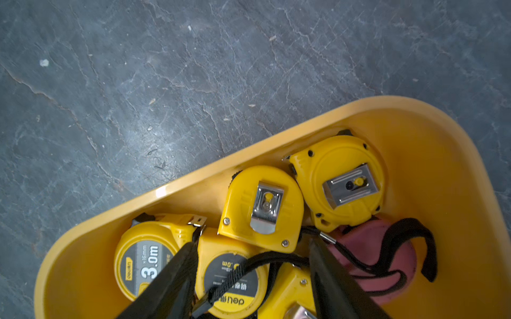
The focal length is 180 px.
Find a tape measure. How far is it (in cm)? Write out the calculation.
Pixel: (338, 168)
Edges: (326, 139), (360, 223)
Size in the image = sqrt((360 - 326)^2 + (223 - 139)^2) = 91 px
Physical size ≈ 6.3 cm
Depth = focal length * physical size / size in the image = 180 * 6.3 / 91 = 12.5 cm
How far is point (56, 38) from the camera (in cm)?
15.5
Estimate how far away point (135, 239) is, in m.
0.125
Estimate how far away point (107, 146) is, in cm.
15.9
